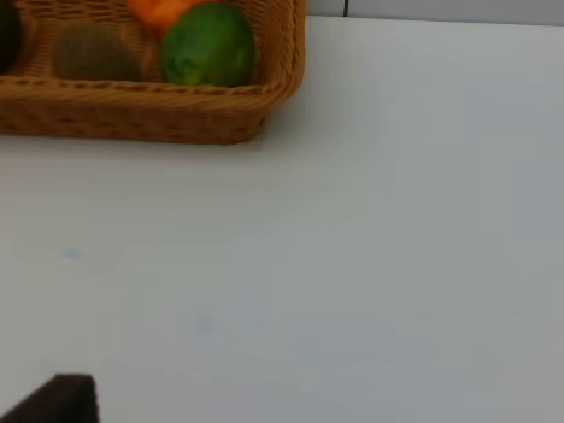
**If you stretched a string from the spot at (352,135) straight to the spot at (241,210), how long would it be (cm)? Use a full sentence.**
The estimated distance from the spot at (241,210) to the spot at (352,135) is 11.3 cm.

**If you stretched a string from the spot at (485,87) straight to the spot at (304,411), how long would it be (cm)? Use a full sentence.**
The estimated distance from the spot at (304,411) to the spot at (485,87) is 33.1 cm.

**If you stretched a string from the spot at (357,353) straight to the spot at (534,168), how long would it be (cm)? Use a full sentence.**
The estimated distance from the spot at (534,168) to the spot at (357,353) is 21.4 cm.

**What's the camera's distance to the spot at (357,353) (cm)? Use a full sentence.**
From the viewpoint of this photo, the spot at (357,353) is 42.8 cm away.

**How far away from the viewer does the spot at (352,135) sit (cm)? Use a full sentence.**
The range from the camera to the spot at (352,135) is 55.9 cm.

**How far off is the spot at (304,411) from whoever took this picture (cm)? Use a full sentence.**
The spot at (304,411) has a depth from the camera of 40.3 cm.

